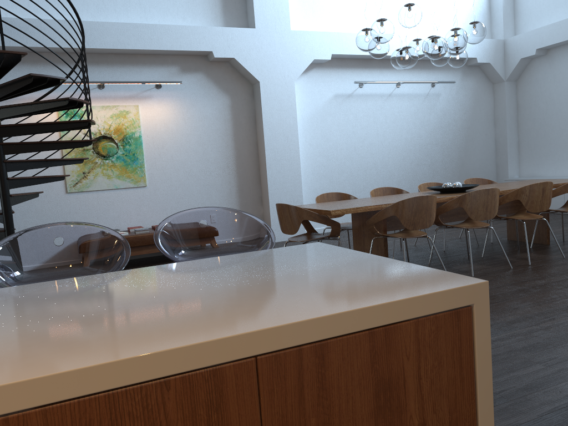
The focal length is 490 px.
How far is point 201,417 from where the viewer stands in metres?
0.94

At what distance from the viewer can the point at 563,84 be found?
29.3ft

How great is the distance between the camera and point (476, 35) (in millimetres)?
5274

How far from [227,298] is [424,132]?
878 centimetres

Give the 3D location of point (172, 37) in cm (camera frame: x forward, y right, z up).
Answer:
(710, -161, 253)

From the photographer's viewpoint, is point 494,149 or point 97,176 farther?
point 494,149

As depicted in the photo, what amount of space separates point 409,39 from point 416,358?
337 inches

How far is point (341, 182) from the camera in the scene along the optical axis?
28.5 ft

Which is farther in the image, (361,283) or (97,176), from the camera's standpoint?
(97,176)

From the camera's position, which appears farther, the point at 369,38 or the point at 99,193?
the point at 99,193

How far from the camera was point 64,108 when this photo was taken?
5.27 m

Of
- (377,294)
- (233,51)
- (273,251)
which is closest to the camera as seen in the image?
(377,294)

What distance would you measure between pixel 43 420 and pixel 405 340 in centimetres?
74

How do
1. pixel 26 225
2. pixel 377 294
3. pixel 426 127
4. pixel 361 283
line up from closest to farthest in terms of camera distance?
pixel 377 294, pixel 361 283, pixel 26 225, pixel 426 127

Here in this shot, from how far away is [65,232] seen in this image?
82.4 inches

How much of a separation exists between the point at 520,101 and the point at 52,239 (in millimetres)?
9861

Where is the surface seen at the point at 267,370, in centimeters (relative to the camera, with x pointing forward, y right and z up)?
(99, -3, -32)

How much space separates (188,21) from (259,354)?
7.37m

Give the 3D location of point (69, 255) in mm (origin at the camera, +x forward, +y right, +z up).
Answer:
(2082, -910, -180)

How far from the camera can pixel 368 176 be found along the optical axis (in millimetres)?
8914

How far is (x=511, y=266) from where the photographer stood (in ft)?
16.1

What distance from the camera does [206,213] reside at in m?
2.37

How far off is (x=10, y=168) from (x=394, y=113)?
20.9 feet
